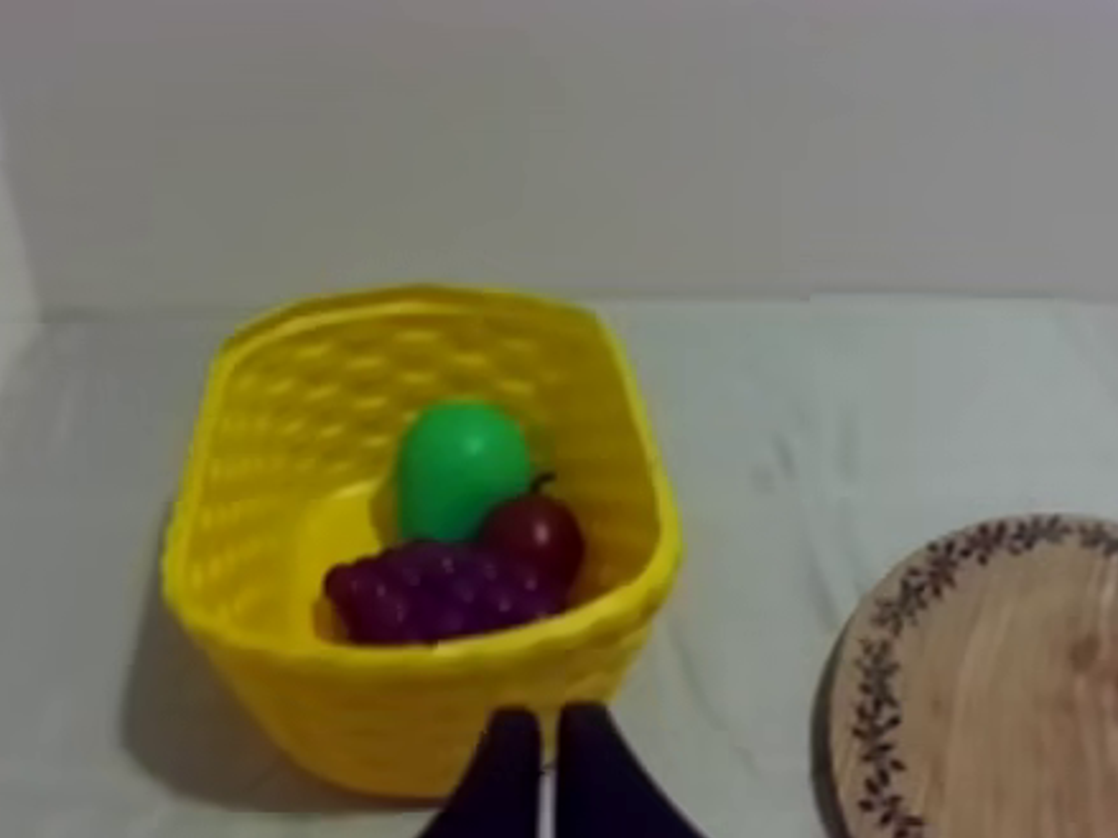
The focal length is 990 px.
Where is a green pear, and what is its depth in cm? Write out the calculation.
Location: (462, 464)
Opposite edges: (396, 471), (536, 471)
Apparent span = 536 − 396 = 140 px
Actual span ≈ 6.7 cm
Distance from the camera = focal length × actual span ÷ apparent span = 990 × 6.7 ÷ 140 = 47.4 cm
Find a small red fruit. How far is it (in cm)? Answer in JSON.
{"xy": [538, 538], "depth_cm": 43.2}
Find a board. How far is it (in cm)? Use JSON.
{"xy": [1045, 688], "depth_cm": 40.0}
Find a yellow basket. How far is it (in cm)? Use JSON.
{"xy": [309, 457], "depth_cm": 49.8}
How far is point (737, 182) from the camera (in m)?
0.647
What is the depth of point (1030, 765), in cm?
37.0
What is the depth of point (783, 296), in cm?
69.1
